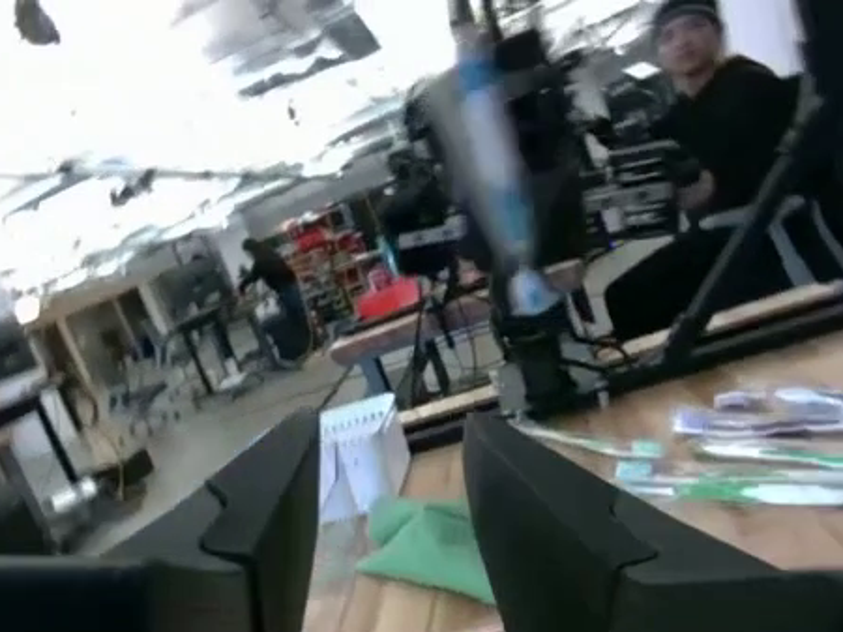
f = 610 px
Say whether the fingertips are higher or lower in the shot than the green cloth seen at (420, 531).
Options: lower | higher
higher
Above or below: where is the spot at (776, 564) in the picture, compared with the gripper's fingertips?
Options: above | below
below
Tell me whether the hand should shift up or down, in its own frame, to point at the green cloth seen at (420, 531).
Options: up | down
down
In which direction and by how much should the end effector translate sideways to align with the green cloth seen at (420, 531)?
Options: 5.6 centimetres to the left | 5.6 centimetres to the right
5.6 centimetres to the right
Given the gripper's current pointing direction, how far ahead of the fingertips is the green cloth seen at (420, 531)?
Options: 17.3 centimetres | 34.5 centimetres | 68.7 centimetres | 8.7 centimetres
34.5 centimetres
